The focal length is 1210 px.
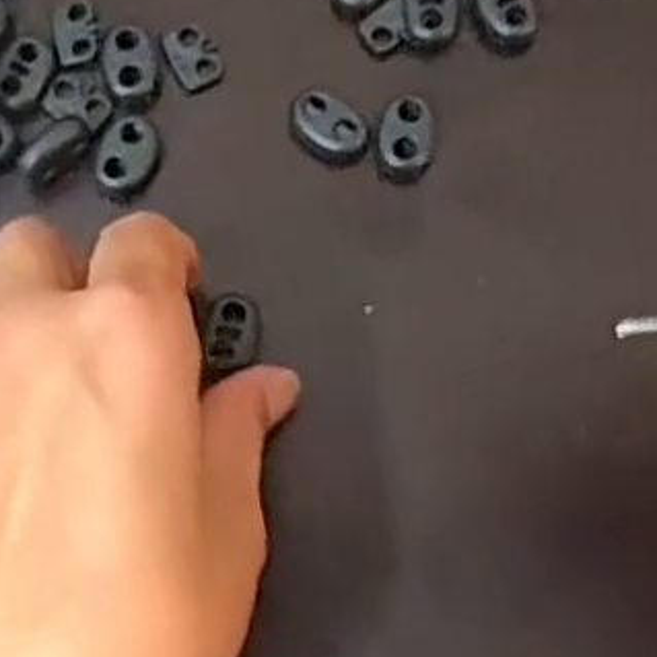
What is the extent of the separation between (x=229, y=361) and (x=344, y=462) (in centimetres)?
3.9

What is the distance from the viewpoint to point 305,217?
12.45 inches

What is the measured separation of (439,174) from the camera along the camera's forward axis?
0.318m

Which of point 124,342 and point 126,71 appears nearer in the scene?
point 124,342

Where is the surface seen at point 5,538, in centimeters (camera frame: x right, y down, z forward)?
(-5.4, 3.5, 20.0)

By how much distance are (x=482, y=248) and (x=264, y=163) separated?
0.061 m

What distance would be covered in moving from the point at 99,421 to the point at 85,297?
0.078 feet

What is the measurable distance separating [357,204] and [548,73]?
0.062 m

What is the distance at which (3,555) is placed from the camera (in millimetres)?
199

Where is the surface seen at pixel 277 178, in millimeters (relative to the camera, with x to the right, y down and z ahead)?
(-14, -39, 318)

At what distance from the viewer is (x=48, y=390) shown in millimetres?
208

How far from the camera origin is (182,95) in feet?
1.047

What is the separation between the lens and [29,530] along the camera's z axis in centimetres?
20.0

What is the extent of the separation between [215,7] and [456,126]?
72 millimetres

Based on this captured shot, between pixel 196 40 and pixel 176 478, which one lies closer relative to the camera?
pixel 176 478

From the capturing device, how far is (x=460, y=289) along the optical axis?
1.022 ft

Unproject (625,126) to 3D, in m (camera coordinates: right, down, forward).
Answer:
(0.077, -0.052, 0.322)

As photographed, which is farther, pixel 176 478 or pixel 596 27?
pixel 596 27

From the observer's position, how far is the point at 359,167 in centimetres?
31.9

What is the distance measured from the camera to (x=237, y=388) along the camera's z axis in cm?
27.3

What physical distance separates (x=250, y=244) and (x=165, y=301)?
0.094 m
